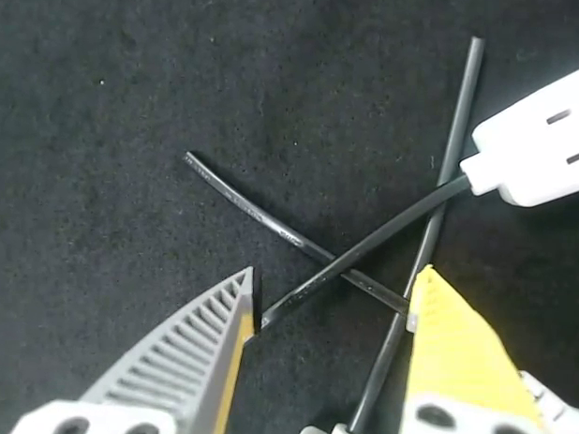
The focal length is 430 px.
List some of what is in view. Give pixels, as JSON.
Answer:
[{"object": "black cord", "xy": [396, 223]}]

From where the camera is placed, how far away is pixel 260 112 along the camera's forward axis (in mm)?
148

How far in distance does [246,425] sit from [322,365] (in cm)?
3.4

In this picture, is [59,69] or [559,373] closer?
[559,373]

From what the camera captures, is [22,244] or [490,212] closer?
[490,212]

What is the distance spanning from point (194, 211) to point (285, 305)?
4.6 cm

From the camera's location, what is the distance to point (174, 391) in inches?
3.25

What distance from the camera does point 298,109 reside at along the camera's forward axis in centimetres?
14.6

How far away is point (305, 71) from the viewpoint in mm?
146

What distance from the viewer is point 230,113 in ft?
0.49

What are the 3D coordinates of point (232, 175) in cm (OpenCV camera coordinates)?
(-2.0, -1.5, 15.0)

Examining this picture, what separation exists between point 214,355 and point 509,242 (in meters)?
0.10

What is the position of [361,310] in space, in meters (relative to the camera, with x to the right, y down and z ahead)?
(0.024, 0.031, 0.143)

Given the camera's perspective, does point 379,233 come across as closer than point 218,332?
No

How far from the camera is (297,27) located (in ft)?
0.48

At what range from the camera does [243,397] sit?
0.489 ft

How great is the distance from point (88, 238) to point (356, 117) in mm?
107

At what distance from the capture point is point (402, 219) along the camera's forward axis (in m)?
0.14
